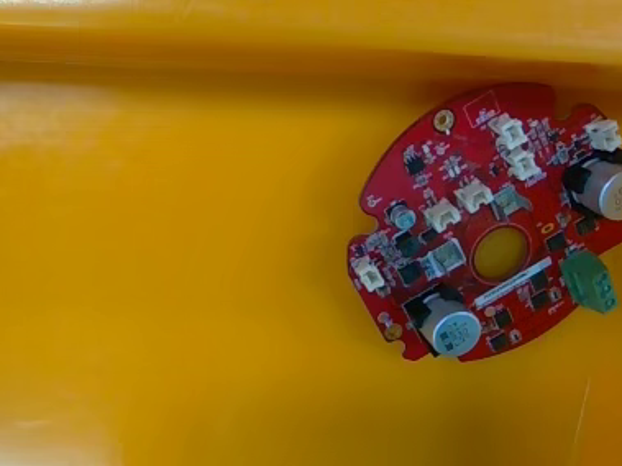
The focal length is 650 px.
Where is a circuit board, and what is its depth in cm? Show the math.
Position in the image: (430, 204)
Edge pixels: (381, 329), (598, 112)
Apparent size = sqrt((598 - 381)^2 + (329 - 112)^2) = 307 px
True size ≈ 9.2 cm
Depth = focal length * true size / apparent size = 650 * 9.2 / 307 = 19.5 cm
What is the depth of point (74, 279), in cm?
20.9
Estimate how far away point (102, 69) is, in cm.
19.2
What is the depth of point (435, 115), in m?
0.186
